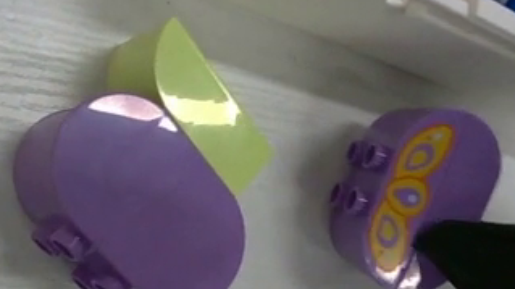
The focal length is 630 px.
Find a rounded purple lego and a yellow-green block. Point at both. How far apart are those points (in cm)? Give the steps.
Rounded purple lego: pixel (123, 199), depth ≈ 15.4 cm
Yellow-green block: pixel (162, 67), depth ≈ 16.0 cm
Gap across the image ≈ 3.5 cm
Depth gap = 16.0 − 15.4 = 0.6 cm
Total distance = √(gap across the image² + depth gap²) = √(3.5² + 0.6²) = 3.6 cm
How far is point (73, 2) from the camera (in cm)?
17.9
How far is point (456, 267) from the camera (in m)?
0.203
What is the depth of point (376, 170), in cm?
20.9
